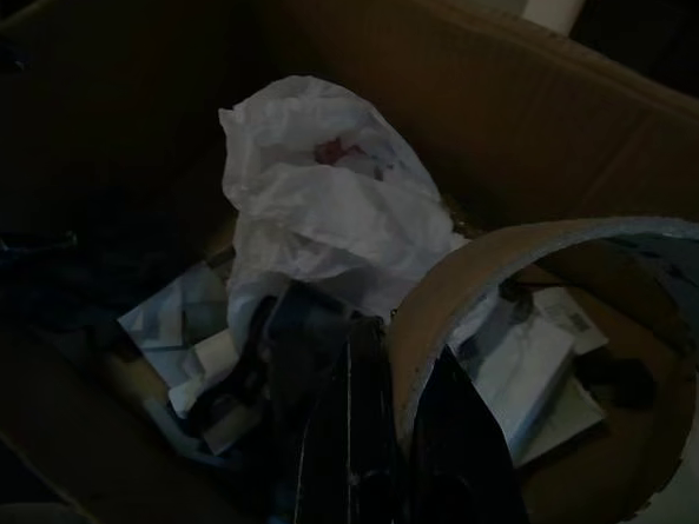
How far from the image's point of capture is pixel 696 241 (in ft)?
0.273

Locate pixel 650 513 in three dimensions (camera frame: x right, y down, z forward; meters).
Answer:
(0.073, 0.061, 0.116)

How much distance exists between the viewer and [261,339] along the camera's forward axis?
1.039ft

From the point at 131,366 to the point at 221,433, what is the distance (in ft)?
0.310

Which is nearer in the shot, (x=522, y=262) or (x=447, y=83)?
(x=522, y=262)

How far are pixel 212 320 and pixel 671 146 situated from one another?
1.047ft

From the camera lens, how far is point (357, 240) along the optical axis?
11.13 inches

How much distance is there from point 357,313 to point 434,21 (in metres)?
0.187

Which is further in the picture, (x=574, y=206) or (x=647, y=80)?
(x=574, y=206)

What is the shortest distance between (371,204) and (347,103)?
0.066 m

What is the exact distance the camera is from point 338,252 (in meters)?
0.286

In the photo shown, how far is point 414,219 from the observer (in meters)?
0.317

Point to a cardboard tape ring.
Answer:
(446,282)

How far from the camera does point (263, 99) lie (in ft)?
0.945

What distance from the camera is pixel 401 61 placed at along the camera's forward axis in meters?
0.328

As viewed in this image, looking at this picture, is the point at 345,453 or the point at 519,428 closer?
the point at 345,453

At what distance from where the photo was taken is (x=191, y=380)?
13.89 inches

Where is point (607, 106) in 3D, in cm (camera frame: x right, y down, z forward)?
(14.3, -8.6, 26.6)
